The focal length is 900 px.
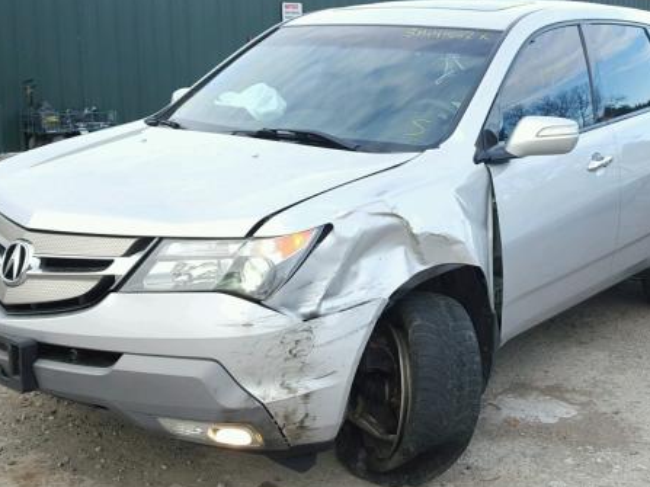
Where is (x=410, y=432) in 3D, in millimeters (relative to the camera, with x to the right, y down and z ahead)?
(296, 648, 3103)

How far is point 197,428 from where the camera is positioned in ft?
9.21

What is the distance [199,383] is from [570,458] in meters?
1.70

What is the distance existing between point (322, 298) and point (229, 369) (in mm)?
354

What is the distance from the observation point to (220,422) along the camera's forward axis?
2761mm

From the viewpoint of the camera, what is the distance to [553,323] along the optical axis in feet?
17.2

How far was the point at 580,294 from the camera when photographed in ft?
14.2

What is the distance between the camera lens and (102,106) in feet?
43.2

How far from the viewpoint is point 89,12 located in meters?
12.8

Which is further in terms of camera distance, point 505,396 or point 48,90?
point 48,90

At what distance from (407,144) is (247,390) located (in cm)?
124

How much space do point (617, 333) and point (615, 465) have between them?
168cm

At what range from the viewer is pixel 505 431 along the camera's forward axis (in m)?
3.86

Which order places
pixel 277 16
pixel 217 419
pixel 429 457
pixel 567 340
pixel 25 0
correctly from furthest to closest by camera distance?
pixel 277 16 → pixel 25 0 → pixel 567 340 → pixel 429 457 → pixel 217 419

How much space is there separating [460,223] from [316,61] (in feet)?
4.11

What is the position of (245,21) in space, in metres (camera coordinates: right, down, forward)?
(-1.31, -3.65, 14.67)

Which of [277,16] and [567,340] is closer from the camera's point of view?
[567,340]

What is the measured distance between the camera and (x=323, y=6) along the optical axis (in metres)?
15.7

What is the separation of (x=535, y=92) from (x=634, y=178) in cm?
90

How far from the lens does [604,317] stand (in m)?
5.39

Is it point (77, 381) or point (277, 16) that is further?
point (277, 16)

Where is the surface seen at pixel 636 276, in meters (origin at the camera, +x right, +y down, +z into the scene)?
(1.95, 0.21, 5.55)

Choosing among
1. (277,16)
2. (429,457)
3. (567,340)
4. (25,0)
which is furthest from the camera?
(277,16)
